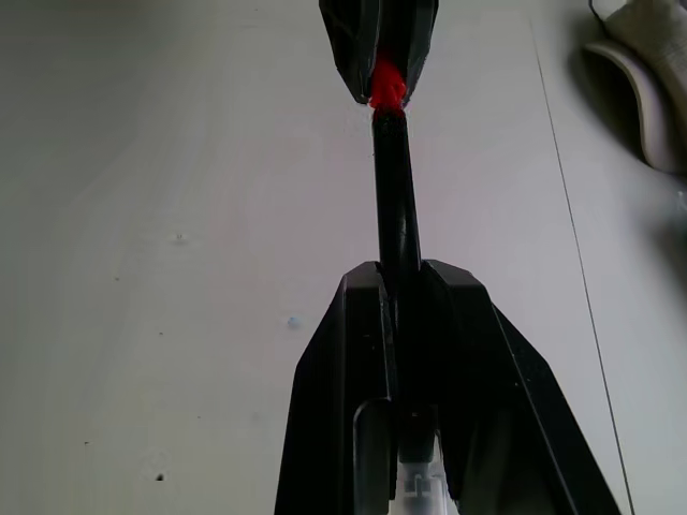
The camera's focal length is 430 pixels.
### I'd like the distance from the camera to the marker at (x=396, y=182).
3.8 inches

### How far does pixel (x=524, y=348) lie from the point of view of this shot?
2.6 inches

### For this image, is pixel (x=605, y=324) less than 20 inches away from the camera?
Yes

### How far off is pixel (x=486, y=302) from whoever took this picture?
2.8 inches

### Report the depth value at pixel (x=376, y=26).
3.9 inches

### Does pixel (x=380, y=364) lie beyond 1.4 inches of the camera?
Yes

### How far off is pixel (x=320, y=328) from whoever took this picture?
2.8 inches

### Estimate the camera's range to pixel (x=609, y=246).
11.4 inches

